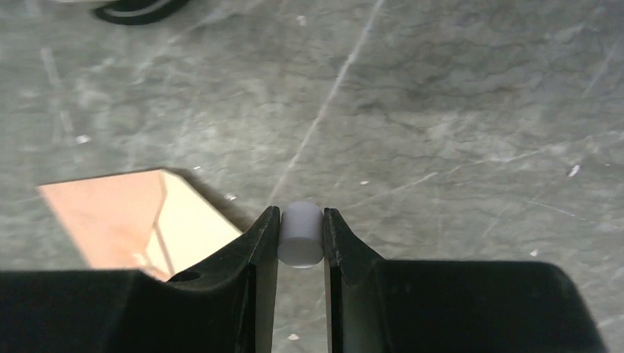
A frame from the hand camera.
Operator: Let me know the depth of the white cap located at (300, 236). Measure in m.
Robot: 0.131
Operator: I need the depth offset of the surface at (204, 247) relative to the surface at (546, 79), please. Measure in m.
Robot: 0.092
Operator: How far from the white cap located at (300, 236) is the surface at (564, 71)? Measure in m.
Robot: 0.169
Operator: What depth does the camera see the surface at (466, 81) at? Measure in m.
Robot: 0.184
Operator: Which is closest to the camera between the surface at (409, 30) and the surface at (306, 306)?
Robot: surface at (409, 30)
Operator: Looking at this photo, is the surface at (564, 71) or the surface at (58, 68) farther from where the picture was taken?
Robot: surface at (58, 68)
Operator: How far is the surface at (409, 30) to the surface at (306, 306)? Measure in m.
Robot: 0.233
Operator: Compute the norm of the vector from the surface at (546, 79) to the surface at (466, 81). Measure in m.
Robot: 0.043
